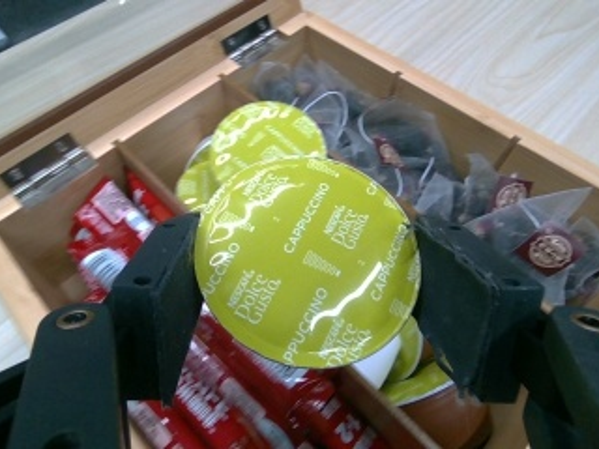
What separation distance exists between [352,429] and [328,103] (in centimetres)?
16.4

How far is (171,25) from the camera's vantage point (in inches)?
14.90

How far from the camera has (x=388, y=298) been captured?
0.272ft

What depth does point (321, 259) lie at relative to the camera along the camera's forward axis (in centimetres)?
8.4

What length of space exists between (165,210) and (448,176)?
152 mm

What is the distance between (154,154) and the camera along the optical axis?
21.9 centimetres

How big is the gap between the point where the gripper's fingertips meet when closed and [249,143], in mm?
89

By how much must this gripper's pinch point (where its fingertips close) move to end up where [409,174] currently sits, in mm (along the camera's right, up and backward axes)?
(54, 33, -100)

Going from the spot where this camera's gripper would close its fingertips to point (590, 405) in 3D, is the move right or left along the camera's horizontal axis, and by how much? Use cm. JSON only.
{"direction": "right", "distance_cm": 3.5}

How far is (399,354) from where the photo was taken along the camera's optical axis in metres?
0.175

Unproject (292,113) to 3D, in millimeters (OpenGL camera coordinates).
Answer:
(-3, 53, -193)

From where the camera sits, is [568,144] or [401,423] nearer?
[401,423]

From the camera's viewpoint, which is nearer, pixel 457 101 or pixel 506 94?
pixel 457 101

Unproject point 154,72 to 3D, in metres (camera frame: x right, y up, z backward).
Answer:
(-0.077, 0.081, -0.210)

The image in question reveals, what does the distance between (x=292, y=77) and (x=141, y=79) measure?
0.092 m

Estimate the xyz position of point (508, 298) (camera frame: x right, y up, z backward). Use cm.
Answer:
(3.5, -1.2, -7.0)

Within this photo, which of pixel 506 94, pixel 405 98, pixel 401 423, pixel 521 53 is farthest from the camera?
pixel 521 53

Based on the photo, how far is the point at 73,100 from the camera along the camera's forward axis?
192 millimetres

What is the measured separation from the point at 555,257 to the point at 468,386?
0.429 feet

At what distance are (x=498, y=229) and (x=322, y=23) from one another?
16.0cm

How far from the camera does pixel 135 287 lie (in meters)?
0.067

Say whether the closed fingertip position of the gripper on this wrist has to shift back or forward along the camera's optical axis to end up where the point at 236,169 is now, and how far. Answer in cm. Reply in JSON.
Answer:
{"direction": "forward", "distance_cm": 6.8}

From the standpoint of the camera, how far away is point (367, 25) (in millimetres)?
375

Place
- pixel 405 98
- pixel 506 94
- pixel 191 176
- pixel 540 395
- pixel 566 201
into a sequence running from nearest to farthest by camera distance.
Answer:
1. pixel 540 395
2. pixel 566 201
3. pixel 191 176
4. pixel 405 98
5. pixel 506 94

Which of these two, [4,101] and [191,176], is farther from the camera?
[4,101]

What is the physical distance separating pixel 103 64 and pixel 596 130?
1.311 ft

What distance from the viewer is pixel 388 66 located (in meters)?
0.231
